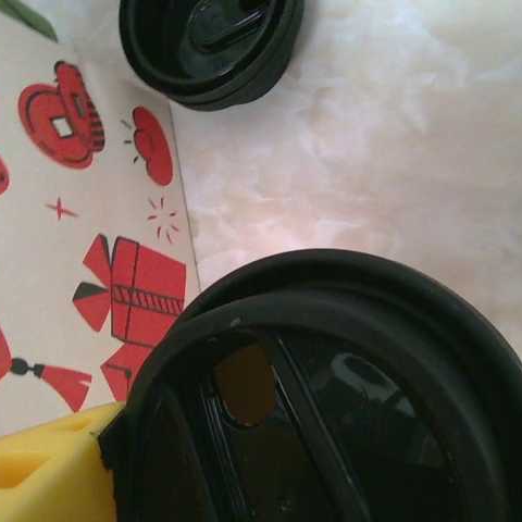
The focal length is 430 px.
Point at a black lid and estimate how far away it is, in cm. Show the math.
Position in the image: (214, 54)
Endpoints: (126, 55), (290, 55)
Apparent size = 290 - 126 = 164 px
Actual size: about 8.0 cm
Distance from the camera = focal length * actual size / apparent size = 430 * 8.0 / 164 = 21.0 cm
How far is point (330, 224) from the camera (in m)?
0.202
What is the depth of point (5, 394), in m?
0.128
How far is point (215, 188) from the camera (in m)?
0.230
